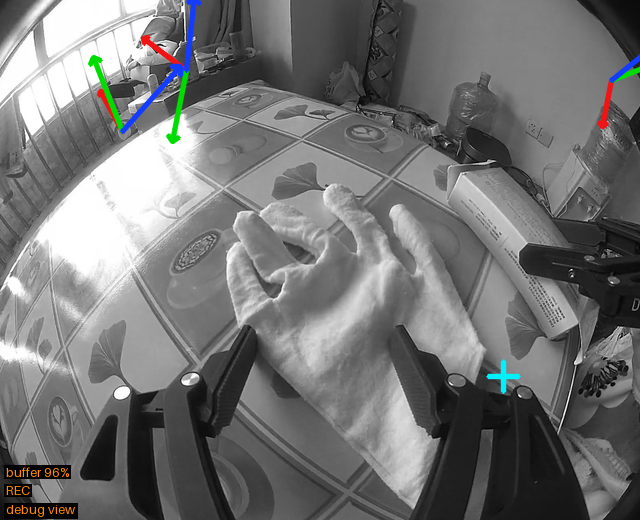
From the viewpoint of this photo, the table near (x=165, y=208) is 0.181 m away.
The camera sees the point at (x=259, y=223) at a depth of 0.146 m.
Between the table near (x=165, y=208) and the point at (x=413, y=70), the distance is 1.566 m.
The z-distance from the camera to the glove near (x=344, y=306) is 0.128 m.
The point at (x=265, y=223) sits 0.149 m from the camera.
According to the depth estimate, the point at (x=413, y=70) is 1.088 m from the camera.
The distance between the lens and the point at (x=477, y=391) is 0.060 m.
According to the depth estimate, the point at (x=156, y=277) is 0.144 m from the camera.
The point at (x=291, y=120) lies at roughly 0.256 m from the camera.
